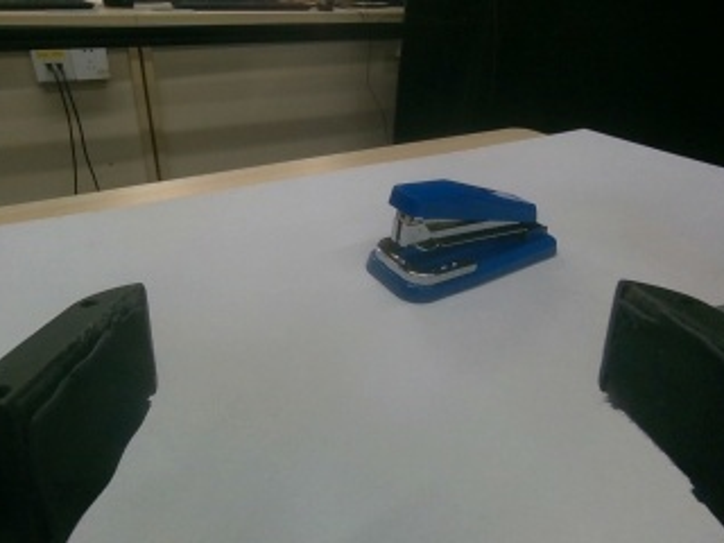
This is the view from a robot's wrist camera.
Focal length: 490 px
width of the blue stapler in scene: 68 millimeters
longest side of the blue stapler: 115 millimeters
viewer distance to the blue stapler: 311 millimeters
